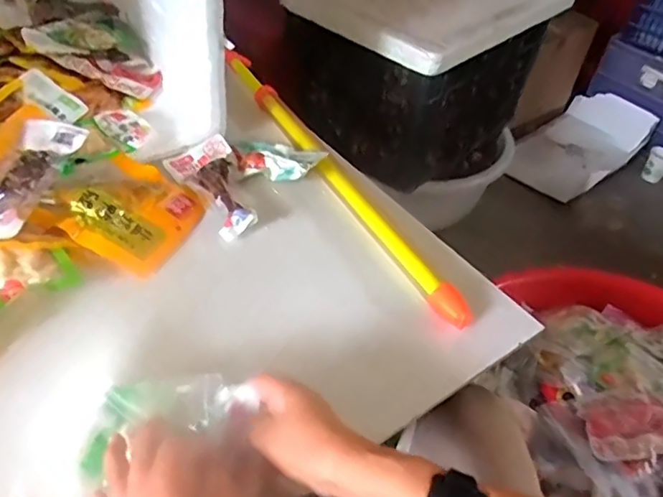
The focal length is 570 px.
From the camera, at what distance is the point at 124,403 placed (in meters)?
0.428

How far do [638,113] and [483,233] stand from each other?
0.778 metres

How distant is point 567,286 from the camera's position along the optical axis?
3.419ft

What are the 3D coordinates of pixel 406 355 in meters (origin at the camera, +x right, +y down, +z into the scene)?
(0.070, 0.100, 0.531)

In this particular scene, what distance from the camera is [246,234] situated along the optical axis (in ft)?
2.058

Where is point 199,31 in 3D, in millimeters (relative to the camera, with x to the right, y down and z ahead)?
(-155, -253, 668)

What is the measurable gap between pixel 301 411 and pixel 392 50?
72.8 centimetres

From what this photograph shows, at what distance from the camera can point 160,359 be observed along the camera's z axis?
503mm

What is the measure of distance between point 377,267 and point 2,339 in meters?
0.359

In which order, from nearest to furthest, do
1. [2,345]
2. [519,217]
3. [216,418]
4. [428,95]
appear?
[216,418] < [2,345] < [428,95] < [519,217]

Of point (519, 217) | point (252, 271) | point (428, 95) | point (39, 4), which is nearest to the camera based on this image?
point (252, 271)

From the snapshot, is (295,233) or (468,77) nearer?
(295,233)

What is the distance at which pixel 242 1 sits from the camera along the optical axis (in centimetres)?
135.7

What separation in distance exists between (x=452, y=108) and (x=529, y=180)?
2.742ft

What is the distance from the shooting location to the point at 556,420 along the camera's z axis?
81.1cm

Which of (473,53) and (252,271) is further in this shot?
(473,53)

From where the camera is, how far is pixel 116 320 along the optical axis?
0.523 meters

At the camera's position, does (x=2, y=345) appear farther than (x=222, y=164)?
No

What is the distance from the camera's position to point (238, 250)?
2.014 ft

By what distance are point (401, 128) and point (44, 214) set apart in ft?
2.341

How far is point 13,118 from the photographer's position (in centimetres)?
63.9

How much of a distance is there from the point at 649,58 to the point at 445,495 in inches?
67.39

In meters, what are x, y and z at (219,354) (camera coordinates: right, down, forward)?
(-0.102, 0.096, 0.520)
